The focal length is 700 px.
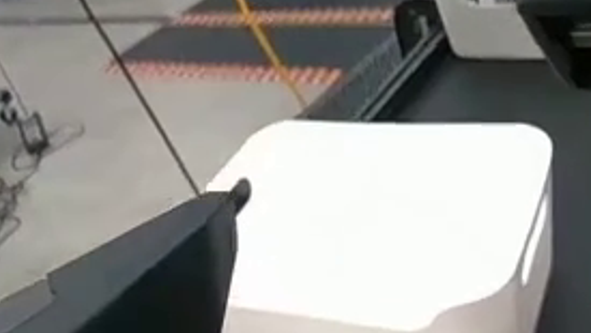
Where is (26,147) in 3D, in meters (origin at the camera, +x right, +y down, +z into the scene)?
(-1.038, -0.082, 2.876)

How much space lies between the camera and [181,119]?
2636mm

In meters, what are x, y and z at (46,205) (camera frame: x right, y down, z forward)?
(-0.819, 0.123, 2.458)

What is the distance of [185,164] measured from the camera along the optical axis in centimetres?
234.9

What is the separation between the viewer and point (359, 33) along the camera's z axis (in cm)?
280.8

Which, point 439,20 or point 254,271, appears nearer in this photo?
point 254,271

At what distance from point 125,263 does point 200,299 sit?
1.5cm

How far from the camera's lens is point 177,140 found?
8.193 ft

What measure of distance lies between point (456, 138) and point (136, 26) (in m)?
3.578

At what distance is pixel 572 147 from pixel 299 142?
200 millimetres

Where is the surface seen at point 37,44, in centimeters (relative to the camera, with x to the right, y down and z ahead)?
(-141.8, -68.9, 403.4)

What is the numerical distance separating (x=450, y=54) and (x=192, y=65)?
2.474 meters

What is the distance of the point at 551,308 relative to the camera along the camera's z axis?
1.238ft

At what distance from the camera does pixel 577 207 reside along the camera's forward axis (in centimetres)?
43.3

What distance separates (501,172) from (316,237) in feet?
0.405

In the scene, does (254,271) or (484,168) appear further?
(254,271)

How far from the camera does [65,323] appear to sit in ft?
0.226

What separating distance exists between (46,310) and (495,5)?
574 millimetres

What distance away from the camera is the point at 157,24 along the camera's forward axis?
11.965 ft

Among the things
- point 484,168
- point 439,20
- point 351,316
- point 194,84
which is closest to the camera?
point 351,316

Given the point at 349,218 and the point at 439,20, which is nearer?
the point at 349,218

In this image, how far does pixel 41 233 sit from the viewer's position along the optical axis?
231.9 cm

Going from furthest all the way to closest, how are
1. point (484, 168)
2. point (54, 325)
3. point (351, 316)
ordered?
point (484, 168) > point (351, 316) > point (54, 325)
